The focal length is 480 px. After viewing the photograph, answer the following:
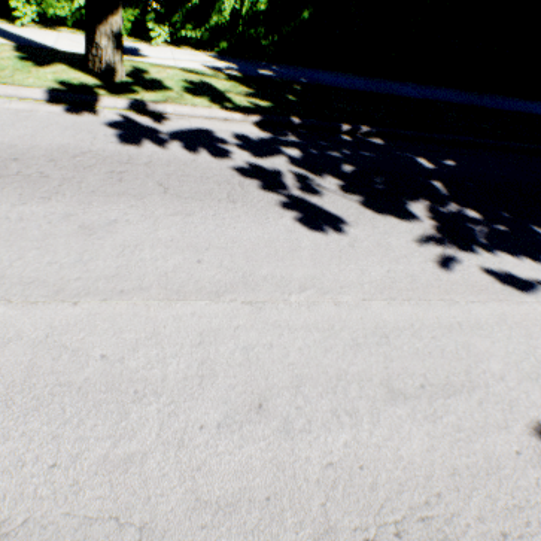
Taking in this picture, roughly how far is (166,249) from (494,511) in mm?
3690

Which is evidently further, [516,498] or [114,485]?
[516,498]

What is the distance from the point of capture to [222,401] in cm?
376

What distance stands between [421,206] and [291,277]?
3033 mm

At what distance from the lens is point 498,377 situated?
477 centimetres

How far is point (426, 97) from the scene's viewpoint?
11406 millimetres

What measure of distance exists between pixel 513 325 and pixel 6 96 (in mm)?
7492

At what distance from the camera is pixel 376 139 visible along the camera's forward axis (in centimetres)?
896

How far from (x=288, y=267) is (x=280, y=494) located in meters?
2.56

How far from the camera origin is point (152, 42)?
383 inches

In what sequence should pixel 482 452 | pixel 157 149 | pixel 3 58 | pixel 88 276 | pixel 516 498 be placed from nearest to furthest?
pixel 516 498 → pixel 482 452 → pixel 88 276 → pixel 157 149 → pixel 3 58

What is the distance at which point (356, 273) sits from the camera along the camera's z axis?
5.54m

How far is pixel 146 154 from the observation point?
6.54 meters

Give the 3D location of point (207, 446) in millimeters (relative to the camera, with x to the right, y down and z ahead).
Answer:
(-469, 1281, 3436)

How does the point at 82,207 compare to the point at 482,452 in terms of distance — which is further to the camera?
the point at 82,207

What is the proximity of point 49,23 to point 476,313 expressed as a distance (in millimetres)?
10082

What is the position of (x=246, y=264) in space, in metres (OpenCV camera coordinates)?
(-0.28, -0.06, 5.17)

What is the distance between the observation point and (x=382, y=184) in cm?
753

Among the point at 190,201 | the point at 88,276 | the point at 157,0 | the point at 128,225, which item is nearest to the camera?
the point at 88,276

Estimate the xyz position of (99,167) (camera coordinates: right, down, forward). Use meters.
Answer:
(-2.22, -1.32, 5.98)

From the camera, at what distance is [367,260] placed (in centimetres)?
580

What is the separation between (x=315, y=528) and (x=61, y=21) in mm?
10293

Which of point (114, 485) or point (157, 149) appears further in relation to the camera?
point (157, 149)
